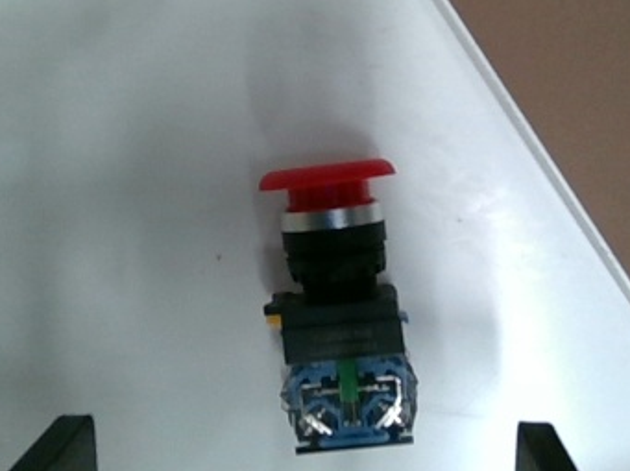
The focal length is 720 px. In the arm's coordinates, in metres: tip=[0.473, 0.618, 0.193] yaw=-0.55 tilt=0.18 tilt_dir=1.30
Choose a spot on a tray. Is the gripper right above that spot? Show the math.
Tray: pixel (161, 268)
Going straight down, the gripper lands at: (328, 392)
Offset right in the image ≈ -0.059 m
Offset up in the image ≈ 0.034 m
Image right, in the arm's axes = (cos(yaw), sin(yaw)) = (cos(-0.55), sin(-0.55)) = (0.853, -0.523)
Image up, in the arm's axes = (-sin(yaw), cos(yaw)) = (0.523, 0.853)
Move = offset right * image right + offset up * image up = -0.059 * (0.853, -0.523) + 0.034 * (0.523, 0.853) = (-0.033, 0.060) m
Target = tip + move = (0.473, 0.618) + (-0.033, 0.060) = (0.440, 0.678) m
Length of the move = sqrt((-0.033)^2 + 0.060^2) = 0.068 m
Lined up (within 0.02 m)? 0.068 >= 0.02, so no
